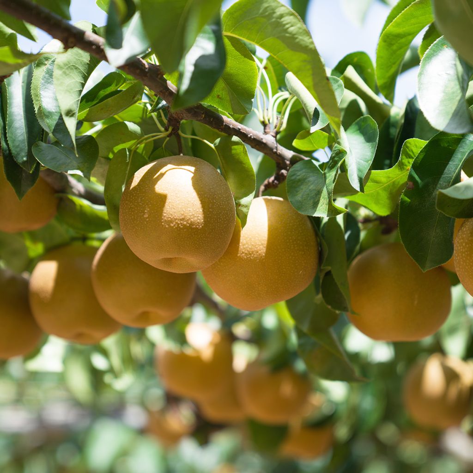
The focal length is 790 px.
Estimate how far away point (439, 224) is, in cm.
61.5
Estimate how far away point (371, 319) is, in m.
0.726
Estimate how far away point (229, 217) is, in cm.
60.8
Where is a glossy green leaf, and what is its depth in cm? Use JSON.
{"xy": [73, 81], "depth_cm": 58.4}
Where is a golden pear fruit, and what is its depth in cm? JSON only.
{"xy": [177, 214], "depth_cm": 58.5}
